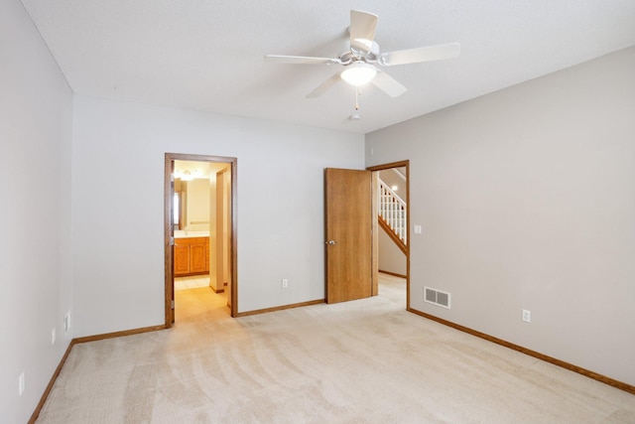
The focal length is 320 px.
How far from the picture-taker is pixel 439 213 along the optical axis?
4.04 m

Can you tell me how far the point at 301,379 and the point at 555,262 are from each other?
8.23 feet

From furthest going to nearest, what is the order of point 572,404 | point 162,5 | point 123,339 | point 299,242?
point 299,242 → point 123,339 → point 572,404 → point 162,5

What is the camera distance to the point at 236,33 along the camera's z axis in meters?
2.24

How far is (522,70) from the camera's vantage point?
288 cm

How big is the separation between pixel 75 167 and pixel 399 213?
5726 millimetres

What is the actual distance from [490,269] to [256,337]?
2.66m

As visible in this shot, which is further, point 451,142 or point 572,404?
point 451,142

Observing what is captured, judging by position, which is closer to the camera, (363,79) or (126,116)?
(363,79)

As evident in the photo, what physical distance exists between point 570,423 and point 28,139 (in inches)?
157

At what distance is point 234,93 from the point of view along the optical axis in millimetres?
3400

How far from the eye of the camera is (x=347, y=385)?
255 cm

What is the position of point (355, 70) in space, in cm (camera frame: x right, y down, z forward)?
(25, -93, 211)

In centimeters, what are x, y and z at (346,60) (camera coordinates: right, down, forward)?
(20, -104, 218)

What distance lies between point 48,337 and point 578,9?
438 cm

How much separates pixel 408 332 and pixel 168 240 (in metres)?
3.01

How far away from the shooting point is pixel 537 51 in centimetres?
252

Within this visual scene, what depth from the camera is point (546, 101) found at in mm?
2982

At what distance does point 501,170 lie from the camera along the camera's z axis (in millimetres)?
3354

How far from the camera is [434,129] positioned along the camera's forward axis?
4.09 meters

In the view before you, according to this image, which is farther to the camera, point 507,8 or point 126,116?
point 126,116

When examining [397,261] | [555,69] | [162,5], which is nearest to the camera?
[162,5]

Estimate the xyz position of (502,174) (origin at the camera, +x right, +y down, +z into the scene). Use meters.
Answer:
(1.94, -0.40, 3.35)
